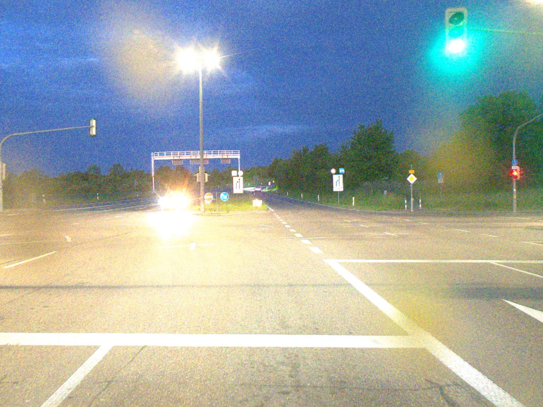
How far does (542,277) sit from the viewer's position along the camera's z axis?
1093 centimetres

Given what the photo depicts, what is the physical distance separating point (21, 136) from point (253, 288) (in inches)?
1487

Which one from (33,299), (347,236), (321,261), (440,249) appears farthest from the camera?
(347,236)

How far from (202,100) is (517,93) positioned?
34.0 m

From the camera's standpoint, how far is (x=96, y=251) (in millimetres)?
15577

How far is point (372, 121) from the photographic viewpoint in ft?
235

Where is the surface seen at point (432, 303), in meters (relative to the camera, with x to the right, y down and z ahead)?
(2.30, 1.36, 8.30)

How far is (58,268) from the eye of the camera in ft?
39.2

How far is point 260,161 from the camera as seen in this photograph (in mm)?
74359

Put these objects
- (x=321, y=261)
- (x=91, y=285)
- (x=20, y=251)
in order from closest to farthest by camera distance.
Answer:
(x=91, y=285), (x=321, y=261), (x=20, y=251)

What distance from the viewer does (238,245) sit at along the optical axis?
1771 cm

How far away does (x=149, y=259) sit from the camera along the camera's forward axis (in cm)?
1372

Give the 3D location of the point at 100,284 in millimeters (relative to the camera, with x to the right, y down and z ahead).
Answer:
(-2900, 1315, 9765)

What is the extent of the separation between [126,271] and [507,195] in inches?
1671

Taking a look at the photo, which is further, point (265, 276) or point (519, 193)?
point (519, 193)

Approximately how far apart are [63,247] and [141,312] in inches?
392

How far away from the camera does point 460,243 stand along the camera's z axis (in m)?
18.5

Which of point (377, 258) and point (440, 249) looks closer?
point (377, 258)

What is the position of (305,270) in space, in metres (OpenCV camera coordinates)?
(0.69, 1.30, 11.71)

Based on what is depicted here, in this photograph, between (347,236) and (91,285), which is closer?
(91,285)

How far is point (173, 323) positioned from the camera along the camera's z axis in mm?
6985

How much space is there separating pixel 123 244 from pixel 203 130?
1041 inches

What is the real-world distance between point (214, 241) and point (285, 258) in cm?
536
